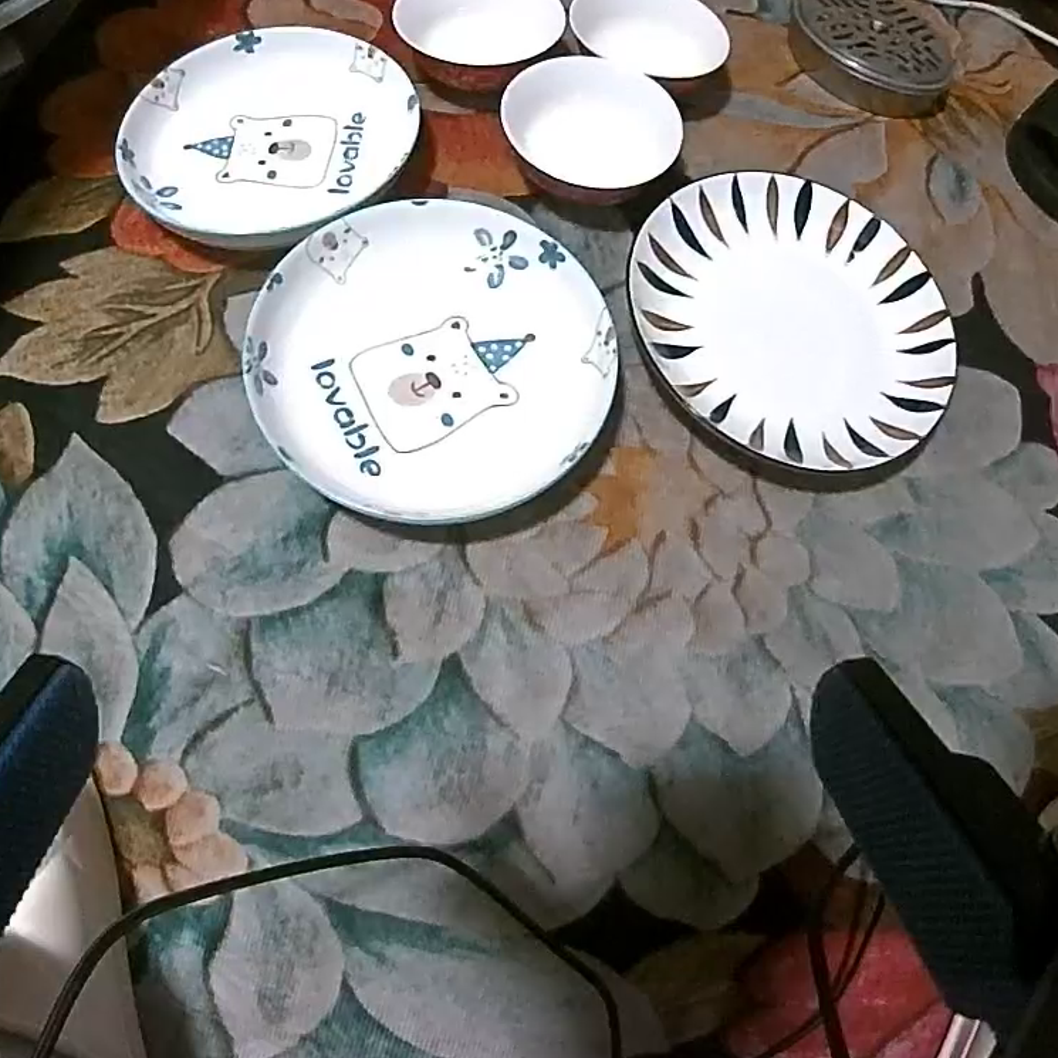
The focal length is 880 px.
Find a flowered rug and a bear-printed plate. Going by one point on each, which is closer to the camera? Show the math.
Flowered rug: at (574, 699), depth ~ 38.2 cm
Bear-printed plate: at (432, 352), depth ~ 45.8 cm
Compare the depths: 38.2 < 45.8
Answer: flowered rug
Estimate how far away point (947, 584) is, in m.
0.411
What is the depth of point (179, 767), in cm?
35.5
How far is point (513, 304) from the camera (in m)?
0.472
